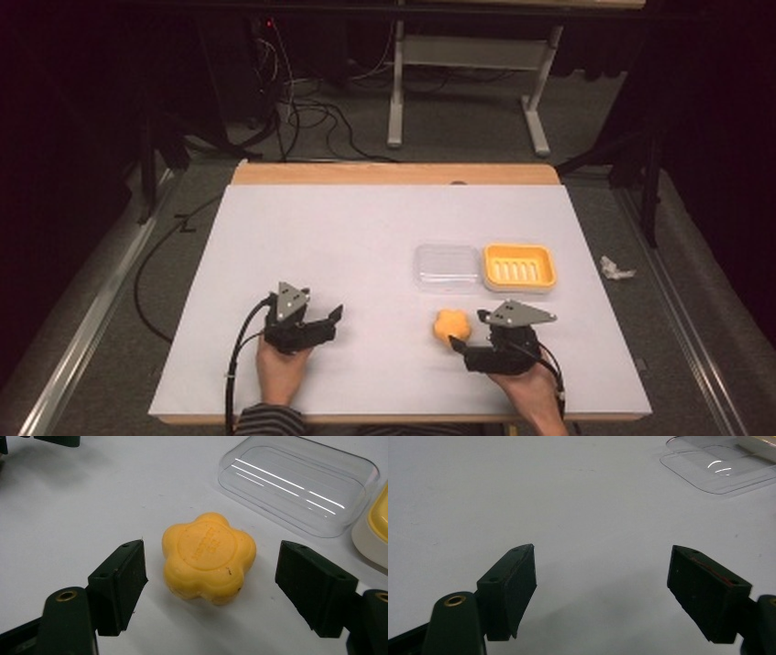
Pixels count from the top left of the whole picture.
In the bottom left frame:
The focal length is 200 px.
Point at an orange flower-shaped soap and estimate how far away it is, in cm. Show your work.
Position in the image: (208, 556)
Opposite edges: (165, 558), (254, 558)
Span in pixels = 254 - 165 = 89 px
Actual span ≈ 5.6 cm
Distance from the camera = focal length × actual span / span in pixels = 200 × 5.6 / 89 = 12.6 cm
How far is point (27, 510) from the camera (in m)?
0.204
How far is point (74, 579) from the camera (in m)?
0.158
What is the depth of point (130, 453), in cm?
25.0
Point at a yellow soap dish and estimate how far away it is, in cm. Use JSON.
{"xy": [379, 522], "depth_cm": 13.0}
